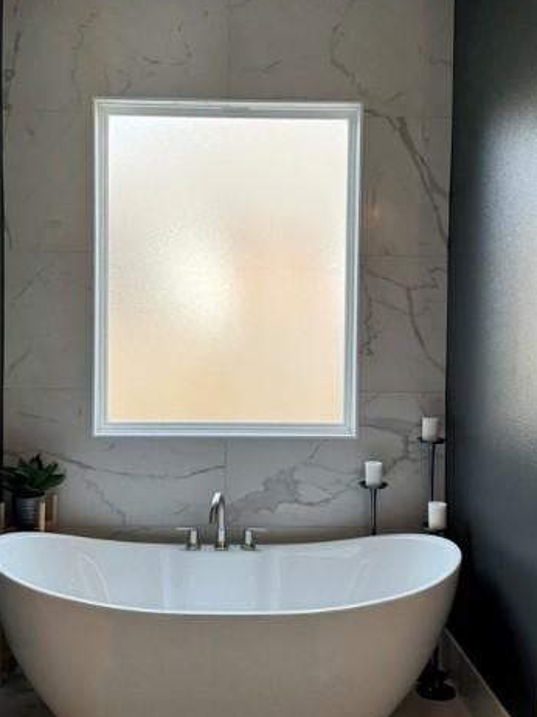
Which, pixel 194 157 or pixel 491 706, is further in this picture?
pixel 194 157

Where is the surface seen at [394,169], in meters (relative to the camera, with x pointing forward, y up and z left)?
(3.40, 0.73, -0.49)

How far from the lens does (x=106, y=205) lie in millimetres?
3408

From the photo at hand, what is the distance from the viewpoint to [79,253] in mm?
3360

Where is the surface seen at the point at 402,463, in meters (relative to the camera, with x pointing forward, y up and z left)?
(3.47, -0.41, -0.52)

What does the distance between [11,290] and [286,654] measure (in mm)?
1761

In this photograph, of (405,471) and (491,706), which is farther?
(405,471)

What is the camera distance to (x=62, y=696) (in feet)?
8.30

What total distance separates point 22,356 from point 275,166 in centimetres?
124

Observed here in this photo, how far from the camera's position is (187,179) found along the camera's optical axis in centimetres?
344

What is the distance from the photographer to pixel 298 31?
334 centimetres

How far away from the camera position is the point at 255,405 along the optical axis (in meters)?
3.52

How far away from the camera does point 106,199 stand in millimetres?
3406

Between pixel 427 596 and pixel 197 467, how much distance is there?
3.76 ft

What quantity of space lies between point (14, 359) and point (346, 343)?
130cm

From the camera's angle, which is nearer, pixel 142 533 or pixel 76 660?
pixel 76 660

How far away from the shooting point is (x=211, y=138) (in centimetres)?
344

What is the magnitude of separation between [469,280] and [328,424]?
2.64 ft

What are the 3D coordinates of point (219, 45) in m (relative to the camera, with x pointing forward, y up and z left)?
(3.32, 1.20, 0.19)

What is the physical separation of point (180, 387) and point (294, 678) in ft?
4.49

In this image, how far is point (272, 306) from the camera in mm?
3496
